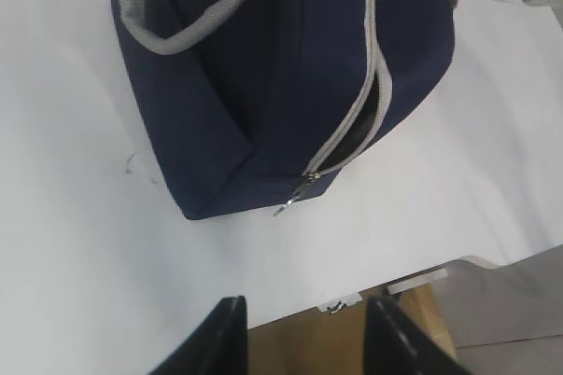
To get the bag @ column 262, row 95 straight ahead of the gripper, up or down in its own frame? Up.
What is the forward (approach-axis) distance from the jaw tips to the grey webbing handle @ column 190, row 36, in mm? 206mm.
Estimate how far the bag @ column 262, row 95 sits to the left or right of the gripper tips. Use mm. 25mm to the left.
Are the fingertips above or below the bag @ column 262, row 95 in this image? Below.
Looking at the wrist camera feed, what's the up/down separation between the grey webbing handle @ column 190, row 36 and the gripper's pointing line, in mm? 73mm up.
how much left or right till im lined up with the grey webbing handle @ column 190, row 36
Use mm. 72mm to the left.
